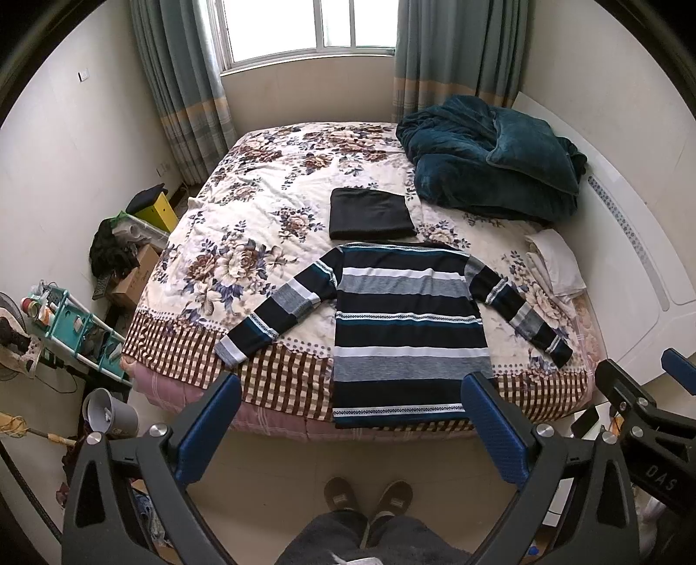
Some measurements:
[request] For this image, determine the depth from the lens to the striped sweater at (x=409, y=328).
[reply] 73.1 centimetres
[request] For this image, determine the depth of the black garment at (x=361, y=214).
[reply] 96.6 centimetres
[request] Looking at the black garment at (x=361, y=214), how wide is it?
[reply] 30.5 centimetres
